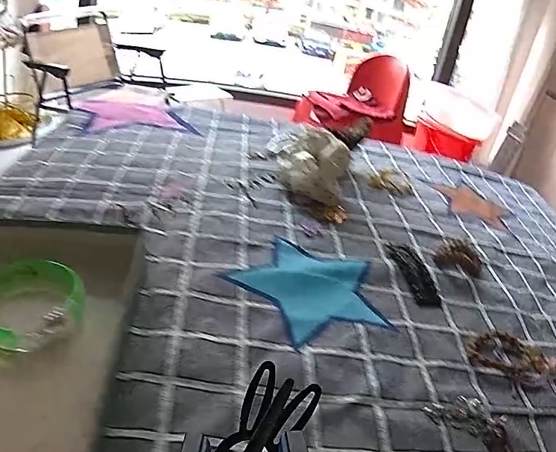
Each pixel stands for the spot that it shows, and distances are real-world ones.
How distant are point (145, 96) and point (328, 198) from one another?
1368 mm

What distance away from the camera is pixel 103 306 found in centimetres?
28.8

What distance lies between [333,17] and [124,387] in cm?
219.4

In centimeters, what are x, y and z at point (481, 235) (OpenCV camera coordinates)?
(23.8, 0.2, 50.7)

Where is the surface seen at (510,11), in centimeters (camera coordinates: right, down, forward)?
(117.0, -115.5, 196.5)

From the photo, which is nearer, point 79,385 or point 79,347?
point 79,385

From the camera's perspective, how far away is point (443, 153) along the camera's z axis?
77.77 inches

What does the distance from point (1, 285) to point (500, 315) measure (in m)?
0.409

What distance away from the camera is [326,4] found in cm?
205.5

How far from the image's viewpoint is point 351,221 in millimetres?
462

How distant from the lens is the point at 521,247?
510 millimetres

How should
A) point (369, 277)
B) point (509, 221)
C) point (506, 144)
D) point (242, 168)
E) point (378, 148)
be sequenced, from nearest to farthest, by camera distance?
point (369, 277), point (242, 168), point (509, 221), point (378, 148), point (506, 144)

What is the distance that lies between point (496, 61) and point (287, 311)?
87.46 inches

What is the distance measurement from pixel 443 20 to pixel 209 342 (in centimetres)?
231.1

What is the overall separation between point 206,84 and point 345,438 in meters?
2.080

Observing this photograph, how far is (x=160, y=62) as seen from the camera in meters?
1.660

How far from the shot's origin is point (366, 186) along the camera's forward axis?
1.785 feet

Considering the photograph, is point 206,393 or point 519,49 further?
point 519,49

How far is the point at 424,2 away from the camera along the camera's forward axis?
80.44 inches

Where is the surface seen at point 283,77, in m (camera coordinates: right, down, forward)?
(0.036, -0.750, 2.228)

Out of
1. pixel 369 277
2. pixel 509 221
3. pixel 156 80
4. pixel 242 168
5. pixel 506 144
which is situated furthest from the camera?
pixel 506 144

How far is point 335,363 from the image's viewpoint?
0.289 metres
